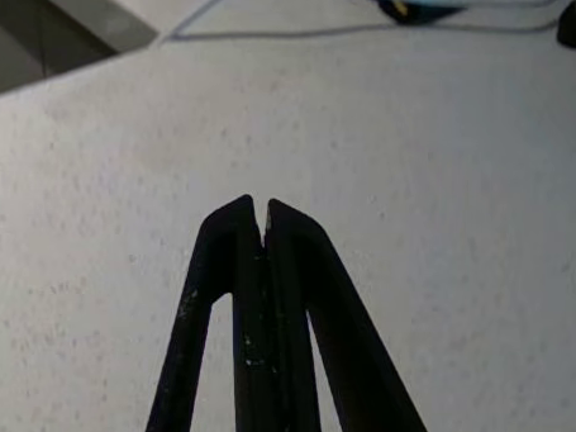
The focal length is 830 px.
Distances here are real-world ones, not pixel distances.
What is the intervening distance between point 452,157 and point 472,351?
13.8cm

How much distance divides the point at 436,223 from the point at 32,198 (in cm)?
19.6

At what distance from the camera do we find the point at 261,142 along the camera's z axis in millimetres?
445

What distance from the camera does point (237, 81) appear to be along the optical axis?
19.26 inches

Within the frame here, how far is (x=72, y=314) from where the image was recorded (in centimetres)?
33.5

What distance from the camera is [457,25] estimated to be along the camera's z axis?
578mm

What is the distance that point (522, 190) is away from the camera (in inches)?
17.42

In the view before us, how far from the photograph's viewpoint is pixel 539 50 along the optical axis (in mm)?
566

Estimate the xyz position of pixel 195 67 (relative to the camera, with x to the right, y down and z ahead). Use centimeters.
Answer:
(-5.6, -8.7, 49.6)

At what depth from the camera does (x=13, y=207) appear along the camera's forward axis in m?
0.382

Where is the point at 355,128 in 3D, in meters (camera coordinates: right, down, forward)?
(0.036, -0.047, 0.467)

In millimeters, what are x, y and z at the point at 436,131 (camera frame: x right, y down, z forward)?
(81, -46, 477)

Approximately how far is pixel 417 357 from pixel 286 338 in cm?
25.4

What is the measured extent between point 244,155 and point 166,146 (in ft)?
0.136

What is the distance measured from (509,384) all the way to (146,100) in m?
0.248

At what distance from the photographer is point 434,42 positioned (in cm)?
55.6

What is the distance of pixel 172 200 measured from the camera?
0.400 metres

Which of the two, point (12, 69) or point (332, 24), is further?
point (12, 69)

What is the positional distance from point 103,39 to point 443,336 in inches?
13.92
